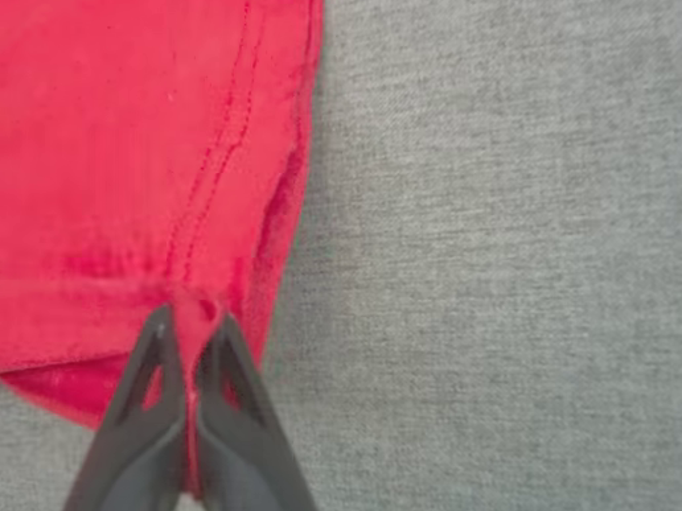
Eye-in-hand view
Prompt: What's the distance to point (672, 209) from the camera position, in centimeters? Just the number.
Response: 15.4

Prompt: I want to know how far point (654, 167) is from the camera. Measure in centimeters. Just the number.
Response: 15.6

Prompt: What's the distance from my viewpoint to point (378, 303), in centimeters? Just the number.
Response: 16.4

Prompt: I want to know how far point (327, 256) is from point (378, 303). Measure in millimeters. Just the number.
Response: 17

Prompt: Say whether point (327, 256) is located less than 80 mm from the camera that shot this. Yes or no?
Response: no

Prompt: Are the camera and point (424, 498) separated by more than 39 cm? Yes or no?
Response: no

